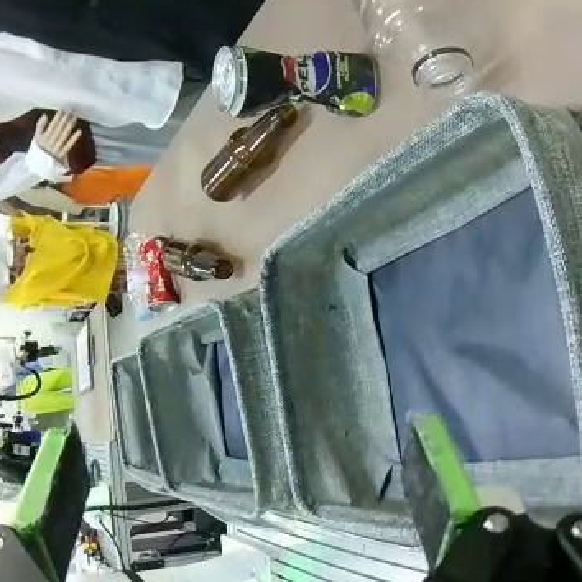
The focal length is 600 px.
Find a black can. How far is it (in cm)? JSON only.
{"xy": [254, 79], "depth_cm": 43.3}
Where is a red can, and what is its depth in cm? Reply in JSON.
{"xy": [163, 296], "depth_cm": 97.7}
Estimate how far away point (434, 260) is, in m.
0.410
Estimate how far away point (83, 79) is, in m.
1.160
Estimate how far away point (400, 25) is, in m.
0.439
